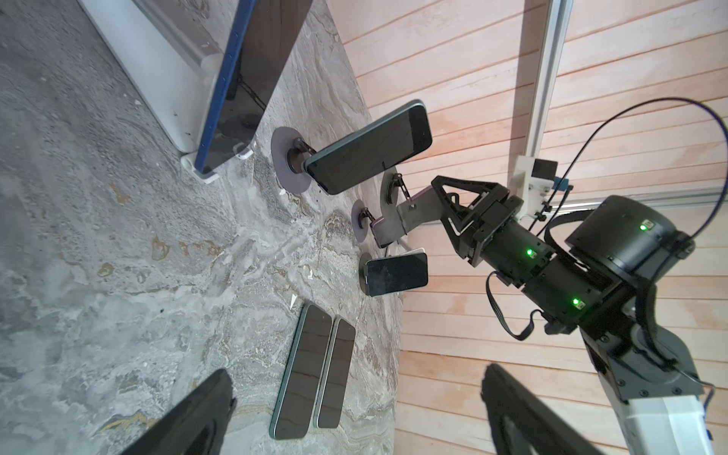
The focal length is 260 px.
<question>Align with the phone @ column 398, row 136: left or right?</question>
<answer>Right</answer>
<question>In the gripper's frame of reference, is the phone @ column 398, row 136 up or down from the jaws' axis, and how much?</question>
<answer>Up 0.05 metres</answer>
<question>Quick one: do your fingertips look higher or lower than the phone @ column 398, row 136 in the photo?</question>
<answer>Lower</answer>
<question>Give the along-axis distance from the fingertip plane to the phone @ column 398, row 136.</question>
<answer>0.24 metres</answer>
